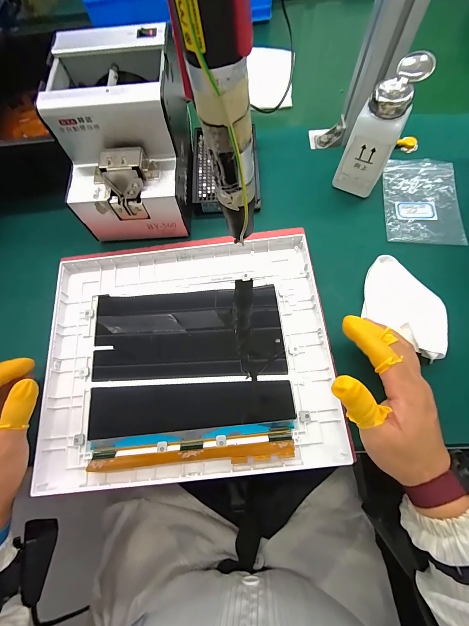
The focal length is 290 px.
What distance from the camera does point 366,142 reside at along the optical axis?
331mm

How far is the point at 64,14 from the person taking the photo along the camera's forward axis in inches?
24.65

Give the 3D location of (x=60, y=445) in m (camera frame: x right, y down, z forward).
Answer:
(-0.187, 0.142, 0.315)

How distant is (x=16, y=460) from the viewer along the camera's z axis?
269 millimetres

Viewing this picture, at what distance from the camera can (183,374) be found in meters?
1.412

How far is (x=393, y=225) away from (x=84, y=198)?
1.242 feet

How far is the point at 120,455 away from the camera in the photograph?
0.296 meters

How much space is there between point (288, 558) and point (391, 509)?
208mm

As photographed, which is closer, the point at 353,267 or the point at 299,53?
the point at 353,267

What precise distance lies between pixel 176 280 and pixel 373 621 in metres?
0.480

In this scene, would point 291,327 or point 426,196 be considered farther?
point 426,196

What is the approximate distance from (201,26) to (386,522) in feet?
1.289

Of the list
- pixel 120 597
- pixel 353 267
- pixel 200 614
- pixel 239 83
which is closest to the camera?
pixel 239 83

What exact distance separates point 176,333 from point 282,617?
101.5 centimetres

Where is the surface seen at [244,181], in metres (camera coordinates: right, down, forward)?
(0.007, -0.098, 0.218)

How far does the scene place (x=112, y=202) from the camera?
1.071 ft

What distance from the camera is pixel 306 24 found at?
0.626 meters

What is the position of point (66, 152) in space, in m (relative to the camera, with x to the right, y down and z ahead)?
(-0.186, -0.178, 0.325)

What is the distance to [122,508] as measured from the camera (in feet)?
1.548

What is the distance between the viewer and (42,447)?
0.296 meters

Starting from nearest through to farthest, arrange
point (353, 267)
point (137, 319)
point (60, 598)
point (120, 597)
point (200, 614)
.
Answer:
1. point (200, 614)
2. point (353, 267)
3. point (120, 597)
4. point (60, 598)
5. point (137, 319)

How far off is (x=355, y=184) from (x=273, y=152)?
12.9 cm

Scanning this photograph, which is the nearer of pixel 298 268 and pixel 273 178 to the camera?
pixel 298 268
